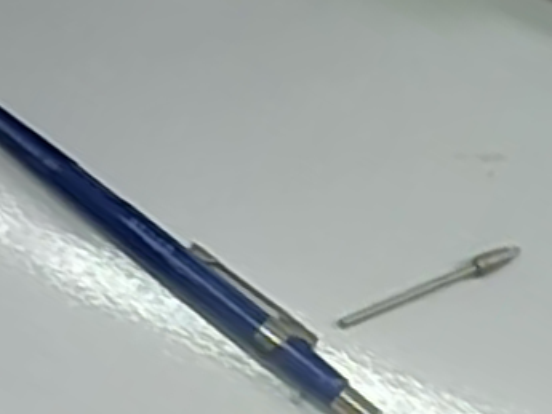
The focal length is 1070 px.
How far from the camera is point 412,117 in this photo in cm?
26.7

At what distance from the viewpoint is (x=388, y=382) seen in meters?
0.241

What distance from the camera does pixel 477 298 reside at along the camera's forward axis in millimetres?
248

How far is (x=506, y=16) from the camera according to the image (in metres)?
0.269

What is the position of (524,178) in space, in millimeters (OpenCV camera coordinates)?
(61, -7, 257)

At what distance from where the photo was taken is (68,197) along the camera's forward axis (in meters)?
0.255

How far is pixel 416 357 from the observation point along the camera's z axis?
0.802 feet

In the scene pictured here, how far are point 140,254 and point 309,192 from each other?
0.049 meters

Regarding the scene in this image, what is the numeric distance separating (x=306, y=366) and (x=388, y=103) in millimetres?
74

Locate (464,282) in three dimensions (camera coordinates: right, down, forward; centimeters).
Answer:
(4.4, 1.8, 24.9)

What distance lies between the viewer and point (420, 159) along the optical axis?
10.40 inches

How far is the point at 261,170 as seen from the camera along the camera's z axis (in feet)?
0.921

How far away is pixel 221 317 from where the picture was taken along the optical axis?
240mm

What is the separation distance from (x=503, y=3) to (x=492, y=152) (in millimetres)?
41

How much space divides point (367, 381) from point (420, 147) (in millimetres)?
61

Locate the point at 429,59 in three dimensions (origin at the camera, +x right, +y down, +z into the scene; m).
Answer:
(0.039, -0.037, 0.269)

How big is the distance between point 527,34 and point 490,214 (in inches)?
1.94
